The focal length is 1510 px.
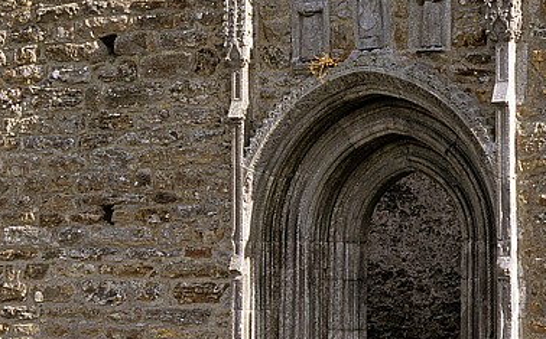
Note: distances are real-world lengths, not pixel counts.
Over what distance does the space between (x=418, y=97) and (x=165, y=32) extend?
1747mm

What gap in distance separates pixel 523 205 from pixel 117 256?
8.72 feet

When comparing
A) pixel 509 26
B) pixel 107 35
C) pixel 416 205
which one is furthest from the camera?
pixel 416 205

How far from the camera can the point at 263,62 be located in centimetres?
883

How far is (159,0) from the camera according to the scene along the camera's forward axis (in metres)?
9.24

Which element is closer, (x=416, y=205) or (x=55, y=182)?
(x=55, y=182)

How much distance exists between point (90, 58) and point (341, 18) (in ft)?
5.78

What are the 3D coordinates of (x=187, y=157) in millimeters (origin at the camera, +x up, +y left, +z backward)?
(69, 517, -9102)

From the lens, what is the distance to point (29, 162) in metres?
9.65

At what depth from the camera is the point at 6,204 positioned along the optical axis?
9733 millimetres

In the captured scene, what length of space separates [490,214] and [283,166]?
1.28m

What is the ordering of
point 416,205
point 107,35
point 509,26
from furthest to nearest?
point 416,205 → point 107,35 → point 509,26

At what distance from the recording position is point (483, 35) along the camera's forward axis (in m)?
8.15

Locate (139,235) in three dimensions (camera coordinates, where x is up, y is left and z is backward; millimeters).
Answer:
(-406, 816, -9233)

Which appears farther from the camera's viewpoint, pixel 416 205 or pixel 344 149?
pixel 416 205

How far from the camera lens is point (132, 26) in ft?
30.6

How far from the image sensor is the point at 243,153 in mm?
8838

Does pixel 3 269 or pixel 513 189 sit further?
pixel 3 269

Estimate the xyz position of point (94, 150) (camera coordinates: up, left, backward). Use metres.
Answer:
(0.12, 1.11, -9.42)

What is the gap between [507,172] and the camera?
7.95m

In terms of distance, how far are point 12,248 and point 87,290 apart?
0.64m

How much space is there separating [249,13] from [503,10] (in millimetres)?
1602

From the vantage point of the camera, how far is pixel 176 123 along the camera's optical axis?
9.15 meters
